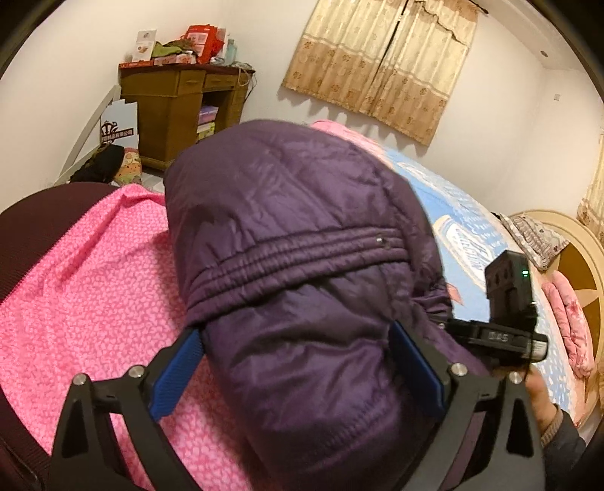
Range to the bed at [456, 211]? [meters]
0.668 m
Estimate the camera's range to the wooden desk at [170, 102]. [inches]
36.1 in
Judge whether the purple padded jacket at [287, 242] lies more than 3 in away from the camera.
yes
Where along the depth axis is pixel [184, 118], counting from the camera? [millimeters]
1102 mm
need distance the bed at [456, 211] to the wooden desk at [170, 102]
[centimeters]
144.8 cm
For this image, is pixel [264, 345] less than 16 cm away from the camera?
yes
